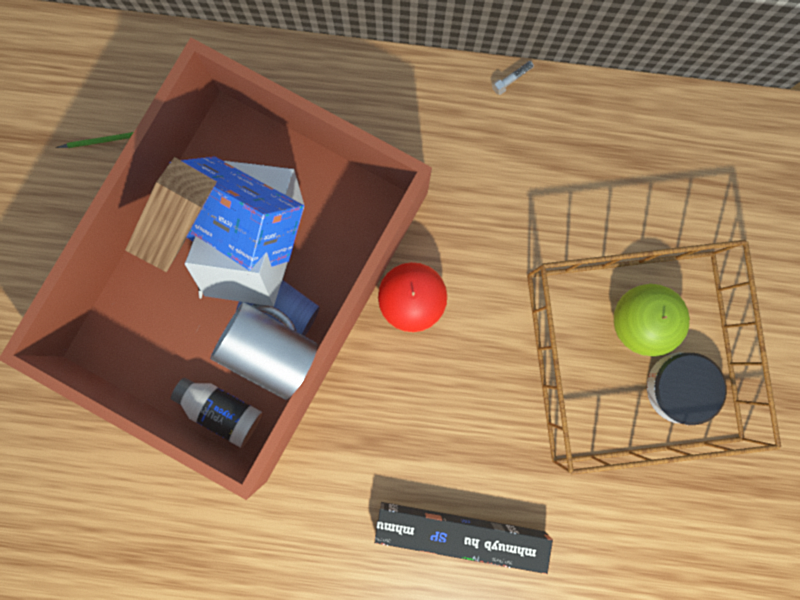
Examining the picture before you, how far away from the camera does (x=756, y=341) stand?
2.932ft

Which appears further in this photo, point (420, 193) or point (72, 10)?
point (72, 10)

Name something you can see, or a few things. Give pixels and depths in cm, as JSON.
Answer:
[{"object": "bottle", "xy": [217, 410], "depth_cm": 83.5}, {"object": "mug", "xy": [265, 349], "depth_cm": 74.2}]

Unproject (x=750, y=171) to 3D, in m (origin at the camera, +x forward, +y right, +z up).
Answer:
(0.912, 0.435, 0.160)

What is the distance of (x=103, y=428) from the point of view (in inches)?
34.73

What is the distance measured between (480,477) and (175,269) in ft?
1.466

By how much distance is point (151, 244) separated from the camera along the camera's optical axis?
2.497ft

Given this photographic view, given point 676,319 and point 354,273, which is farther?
point 354,273

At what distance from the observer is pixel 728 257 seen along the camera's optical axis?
0.903 metres

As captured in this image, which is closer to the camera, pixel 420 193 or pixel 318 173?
pixel 420 193

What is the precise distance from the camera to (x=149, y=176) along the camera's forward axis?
0.854m

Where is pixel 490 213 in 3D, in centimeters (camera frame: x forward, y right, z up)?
(90.6, 11.2, 10.7)

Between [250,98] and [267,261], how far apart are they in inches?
8.91

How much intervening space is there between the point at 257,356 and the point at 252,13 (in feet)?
2.677

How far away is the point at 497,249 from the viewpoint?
0.903 m

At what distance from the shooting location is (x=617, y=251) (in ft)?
2.962

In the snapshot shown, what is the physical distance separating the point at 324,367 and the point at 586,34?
78.4cm

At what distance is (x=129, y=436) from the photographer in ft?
2.891
